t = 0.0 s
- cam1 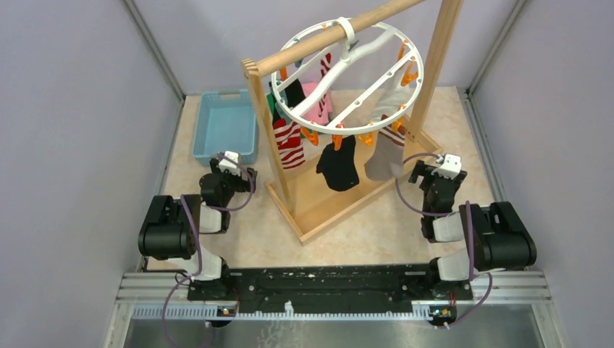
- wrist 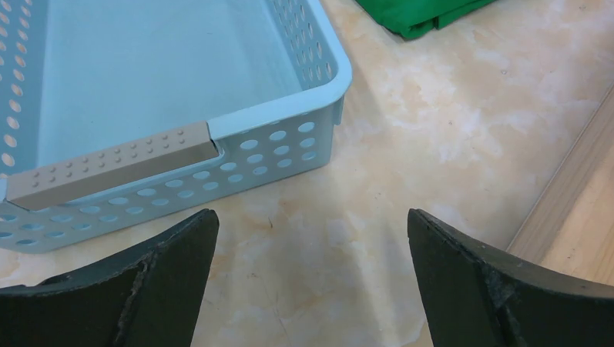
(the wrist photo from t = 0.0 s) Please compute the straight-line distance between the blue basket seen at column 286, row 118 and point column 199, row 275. About 73 millimeters.
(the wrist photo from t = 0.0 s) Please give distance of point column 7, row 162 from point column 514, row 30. About 366 millimeters.
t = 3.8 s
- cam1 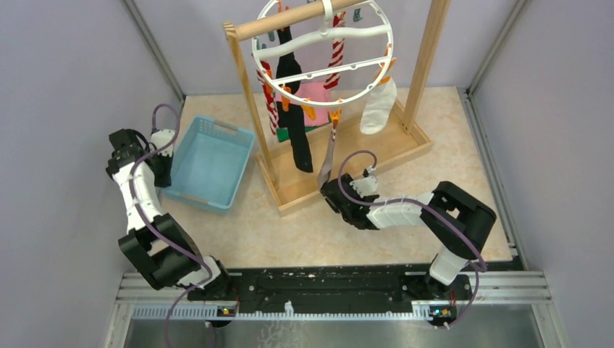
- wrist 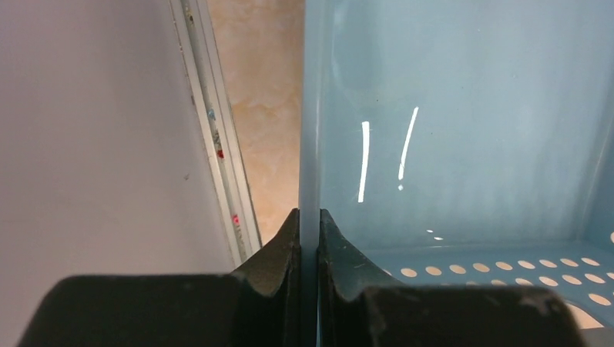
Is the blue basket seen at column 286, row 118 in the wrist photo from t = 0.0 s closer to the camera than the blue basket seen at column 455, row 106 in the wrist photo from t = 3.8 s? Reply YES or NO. YES.
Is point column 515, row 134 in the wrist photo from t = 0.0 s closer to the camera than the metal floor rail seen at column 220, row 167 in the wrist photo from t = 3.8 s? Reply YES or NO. YES.
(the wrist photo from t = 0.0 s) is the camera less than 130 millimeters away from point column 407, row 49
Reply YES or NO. NO.
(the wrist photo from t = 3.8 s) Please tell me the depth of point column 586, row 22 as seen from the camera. About 185 millimeters.
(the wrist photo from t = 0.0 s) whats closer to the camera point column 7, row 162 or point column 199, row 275 Point column 199, row 275.
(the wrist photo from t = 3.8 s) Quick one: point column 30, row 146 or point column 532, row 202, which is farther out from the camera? Point column 532, row 202.
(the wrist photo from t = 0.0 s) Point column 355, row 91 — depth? About 241 millimeters.
